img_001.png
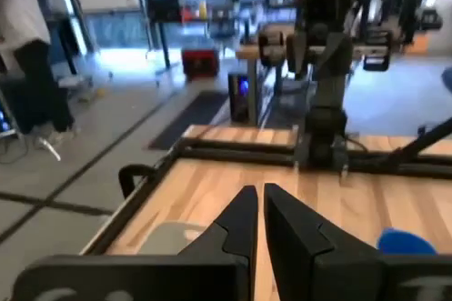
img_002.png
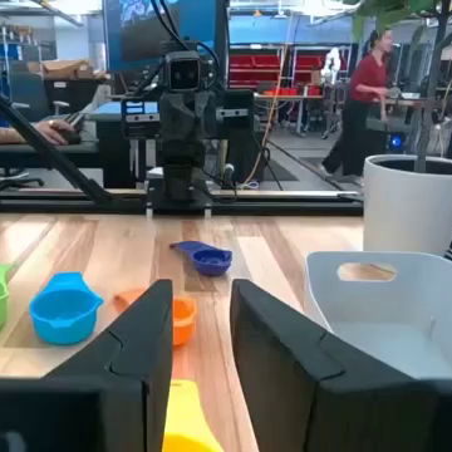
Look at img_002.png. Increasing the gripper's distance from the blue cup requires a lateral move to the right.
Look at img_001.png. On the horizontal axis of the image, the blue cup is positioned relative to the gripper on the right.
